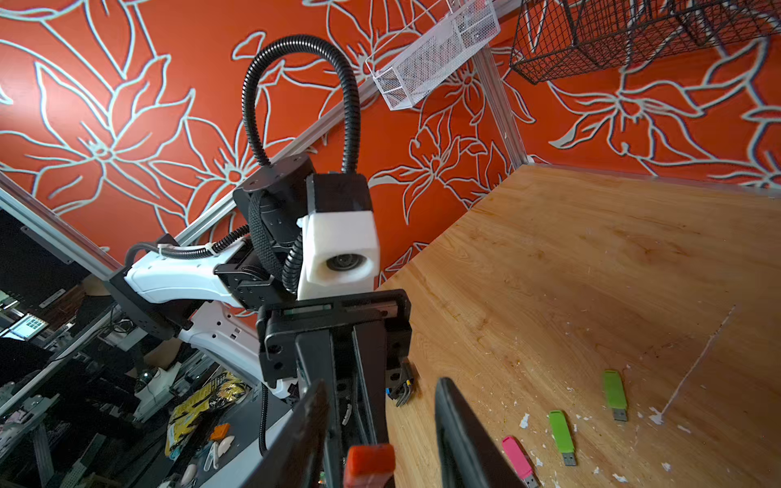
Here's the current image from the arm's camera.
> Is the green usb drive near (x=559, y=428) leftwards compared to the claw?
no
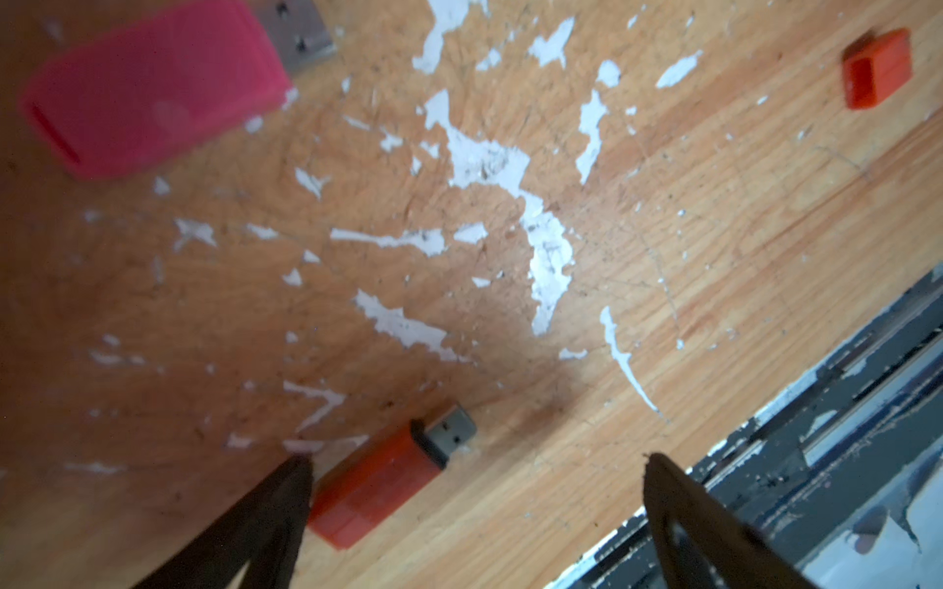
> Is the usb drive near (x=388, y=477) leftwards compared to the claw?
yes
